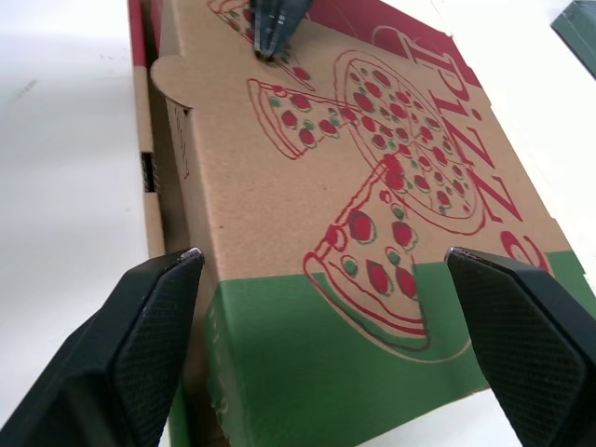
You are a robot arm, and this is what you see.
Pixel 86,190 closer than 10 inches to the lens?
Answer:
Yes
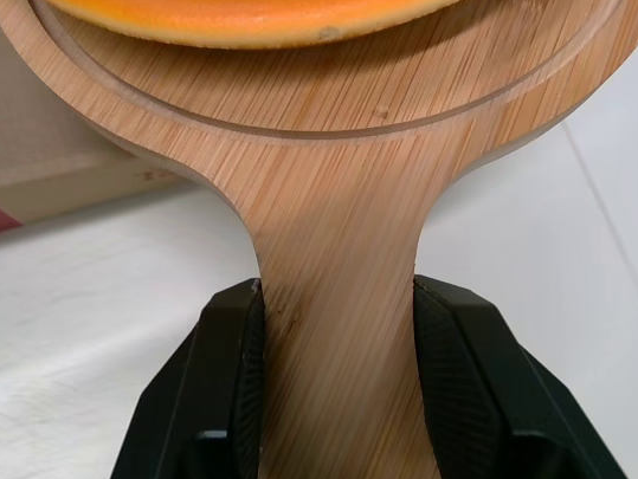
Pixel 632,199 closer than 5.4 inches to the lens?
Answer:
No
